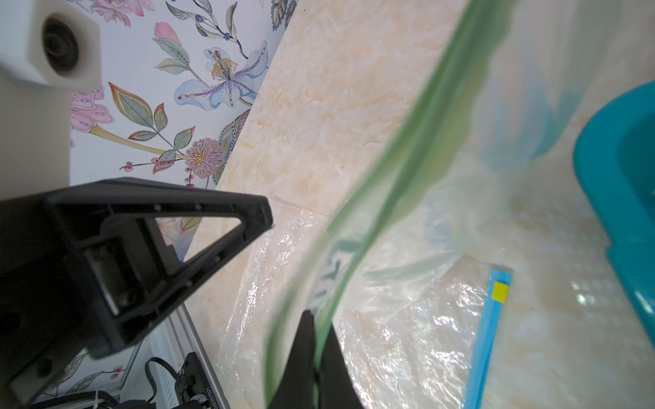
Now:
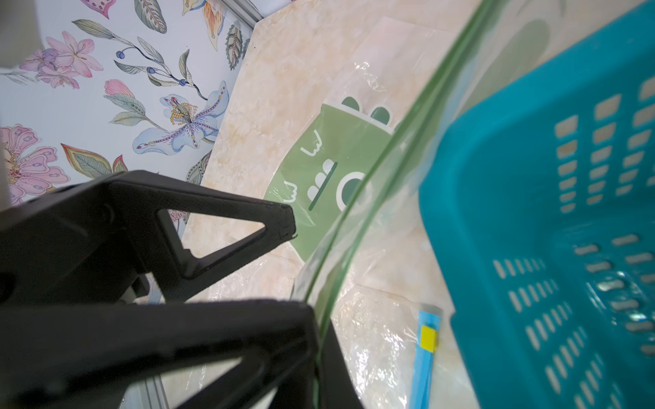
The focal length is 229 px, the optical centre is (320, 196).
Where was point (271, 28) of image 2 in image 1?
out of view
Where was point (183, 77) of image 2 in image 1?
[228, 30]
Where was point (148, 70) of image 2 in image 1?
[197, 17]
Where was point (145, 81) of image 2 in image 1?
[192, 29]
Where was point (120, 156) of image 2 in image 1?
[161, 104]
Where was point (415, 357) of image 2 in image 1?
[483, 307]
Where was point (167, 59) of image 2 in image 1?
[215, 8]
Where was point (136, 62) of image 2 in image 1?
[186, 8]
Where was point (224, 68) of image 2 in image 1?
[267, 27]
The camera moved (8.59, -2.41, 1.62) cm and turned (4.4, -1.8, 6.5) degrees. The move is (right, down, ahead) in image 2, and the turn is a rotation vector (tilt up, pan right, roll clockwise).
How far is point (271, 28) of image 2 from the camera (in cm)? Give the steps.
Same point in image 1: out of view, so can't triangulate
Estimated depth: about 46.7 cm
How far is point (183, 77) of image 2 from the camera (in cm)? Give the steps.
Same point in image 1: (228, 30)
Lens distortion: small, but non-square pixels can throw off triangulation
Estimated depth: about 49.6 cm
